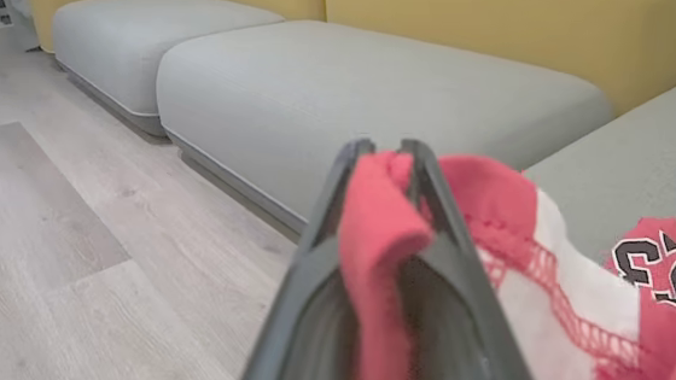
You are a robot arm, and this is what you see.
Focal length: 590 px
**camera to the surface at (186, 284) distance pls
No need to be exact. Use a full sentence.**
The distance between the lens and the surface at (186, 284) is 127 cm.

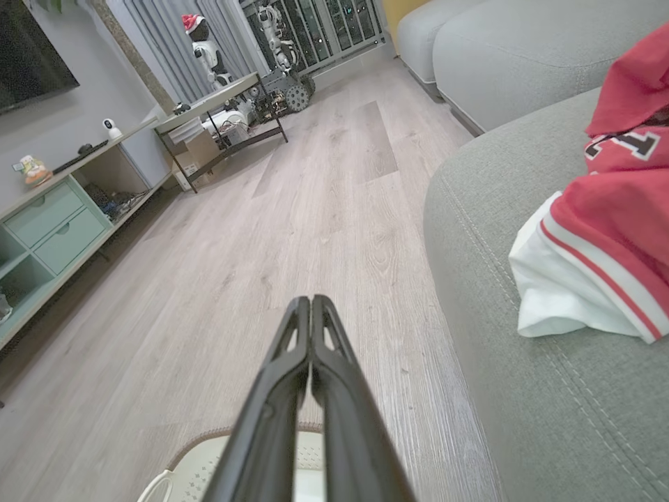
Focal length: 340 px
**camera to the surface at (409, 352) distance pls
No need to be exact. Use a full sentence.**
The distance between the lens and the surface at (409, 352) is 69 cm.

